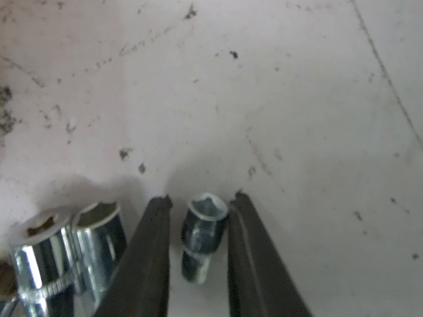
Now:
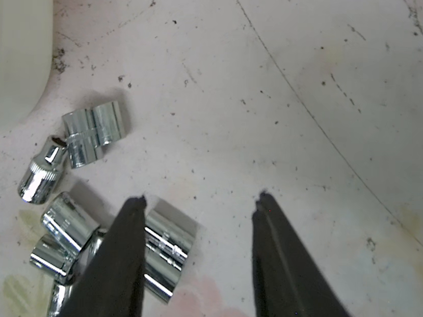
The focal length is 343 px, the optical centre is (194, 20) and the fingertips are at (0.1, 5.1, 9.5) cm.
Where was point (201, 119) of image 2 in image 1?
[277, 239]
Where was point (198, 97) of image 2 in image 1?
[273, 200]
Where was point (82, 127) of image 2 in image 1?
[47, 278]
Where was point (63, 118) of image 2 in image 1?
[13, 247]
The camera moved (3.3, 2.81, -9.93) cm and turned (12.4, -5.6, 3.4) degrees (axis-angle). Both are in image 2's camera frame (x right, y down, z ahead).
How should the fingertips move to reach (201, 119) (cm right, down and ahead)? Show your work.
Match in image 1: (277, 239)
Lens distortion: small
Corrected for the turn = (277, 239) rotated by (-12.4, 5.6, -3.4) degrees = (352, 365)
Shift in y = 365 - 119 = 246 px
Pixels from centre = 365 - 20 = 345 px
Depth = (focal length · move down - pixels from centre · move ahead) / shift = (343 · 2.81 - 345 · (-9.93)) / 246 = (963.83 - (-3425.85)) / 246 = 4389.68 / 246 = 17.8 cm
Right of the camera ≈ 0.3 cm
Down from the camera ≈ 4.8 cm
From the fingertips = (right, down, depth) - fingertips = (0.3, 4.8, 17.8) - (0.1, 5.1, 9.5) = (0.2, -0.3, 8.3) cm
Would the fingertips close on that exact spot? no
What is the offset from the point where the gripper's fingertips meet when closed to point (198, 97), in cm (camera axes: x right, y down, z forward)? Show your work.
Match in image 1: (273, 200)
Lens distortion: small
Corrected for the turn = (273, 200) rotated by (-12.4, 5.6, -3.4) degrees = (340, 310)
Shift in y = 310 - 97 = 213 px
Pixels from centre = 310 - 20 = 290 px
Depth = (focal length · move down - pixels from centre · move ahead) / shift = (343 · 2.81 - 290 · (-9.93)) / 213 = (963.83 - (-2879.7)) / 213 = 3843.53 / 213 = 18.0 cm
Right of the camera ≈ 0.2 cm
Down from the camera ≈ 3.8 cm
From the fingertips = (right, down, depth) - fingertips = (0.2, 3.8, 18.0) - (0.1, 5.1, 9.5) = (0.1, -1.3, 8.5) cm
Would the fingertips close on that exact spot? no
